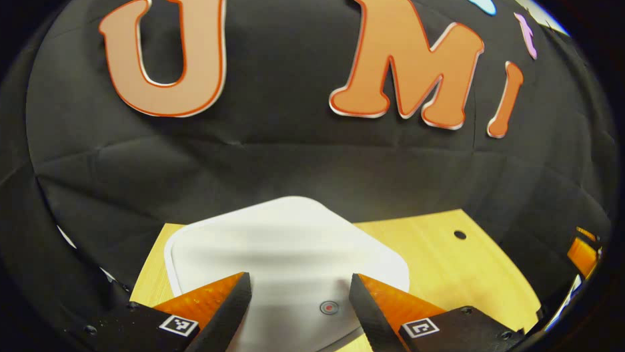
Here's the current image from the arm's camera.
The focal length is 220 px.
**Question:** Tell me which of the counter @ 447,266 and pixel 191,135 sits nearer to the lens.
**Answer:** Pixel 191,135

**Question:** camera to pixel 414,306 distance pls
[centimeters]
**Answer:** Around 9 centimetres

**Question:** Please compute the straight-line distance between pixel 191,135 and the counter @ 447,266. [centimeters]
**Answer:** Around 86 centimetres

**Question:** Out of pixel 404,147 and pixel 427,97, which one is the farther away?
**Answer:** Pixel 404,147

**Question:** How long would a straight line from pixel 414,306 to pixel 427,97 be, in centimeters?
**Answer:** Around 49 centimetres

**Question:** How far does pixel 145,188 lie from the point of view of this shot, in centimeters?
**Answer:** Around 45 centimetres

